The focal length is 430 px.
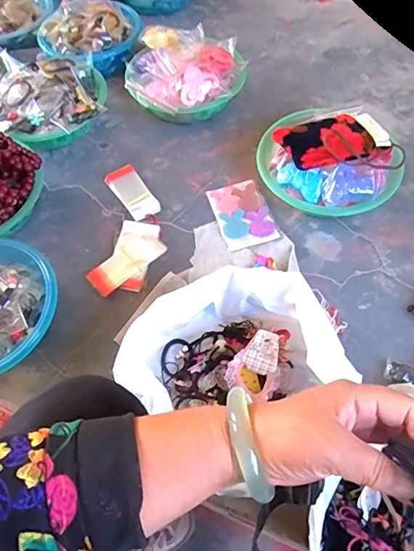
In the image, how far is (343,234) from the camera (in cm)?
73.8

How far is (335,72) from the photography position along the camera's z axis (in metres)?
0.96

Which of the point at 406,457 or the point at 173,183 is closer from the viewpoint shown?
the point at 406,457

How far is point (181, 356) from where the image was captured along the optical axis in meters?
0.62

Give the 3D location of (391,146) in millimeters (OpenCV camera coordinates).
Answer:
(294, -207, 688)

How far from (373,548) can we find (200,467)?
0.27m

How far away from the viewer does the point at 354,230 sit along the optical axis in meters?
0.74

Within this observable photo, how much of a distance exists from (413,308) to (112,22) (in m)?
0.83

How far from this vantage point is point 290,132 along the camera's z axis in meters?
0.67

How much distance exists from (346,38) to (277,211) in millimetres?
556

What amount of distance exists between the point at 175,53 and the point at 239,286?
58.7 centimetres

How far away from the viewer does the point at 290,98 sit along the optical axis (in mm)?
900

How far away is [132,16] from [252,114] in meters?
0.38

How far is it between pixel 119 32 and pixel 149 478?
957 millimetres

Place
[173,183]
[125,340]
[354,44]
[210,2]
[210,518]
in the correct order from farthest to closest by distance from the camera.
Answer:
[210,2] → [354,44] → [173,183] → [210,518] → [125,340]

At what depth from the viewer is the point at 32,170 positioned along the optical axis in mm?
738

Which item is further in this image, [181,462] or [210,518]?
[210,518]

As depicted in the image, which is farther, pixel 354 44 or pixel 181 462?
pixel 354 44

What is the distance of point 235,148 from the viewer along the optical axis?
845mm

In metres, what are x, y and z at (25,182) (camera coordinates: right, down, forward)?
(-0.306, -0.158, 0.727)

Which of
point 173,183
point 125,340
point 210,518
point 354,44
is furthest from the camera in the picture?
point 354,44

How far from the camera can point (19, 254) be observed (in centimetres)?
69.3

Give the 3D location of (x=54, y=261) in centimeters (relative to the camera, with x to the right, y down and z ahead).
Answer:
(-26.1, -2.4, 73.9)
